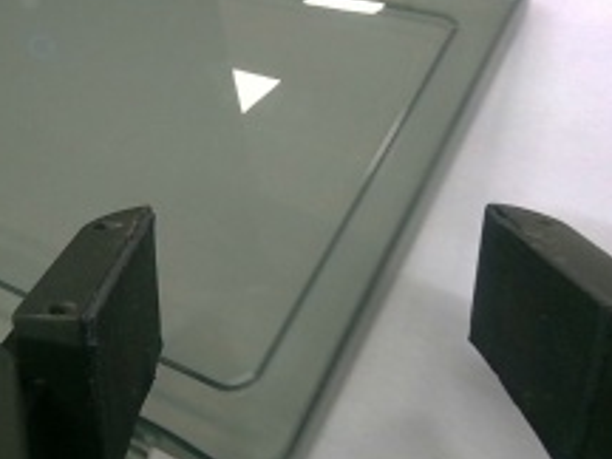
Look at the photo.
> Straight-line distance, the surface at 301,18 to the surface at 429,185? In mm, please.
63
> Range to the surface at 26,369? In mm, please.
69
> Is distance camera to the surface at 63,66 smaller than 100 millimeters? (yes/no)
no
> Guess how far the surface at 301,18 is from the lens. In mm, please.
169
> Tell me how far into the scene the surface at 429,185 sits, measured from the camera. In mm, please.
138
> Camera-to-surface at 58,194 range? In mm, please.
155
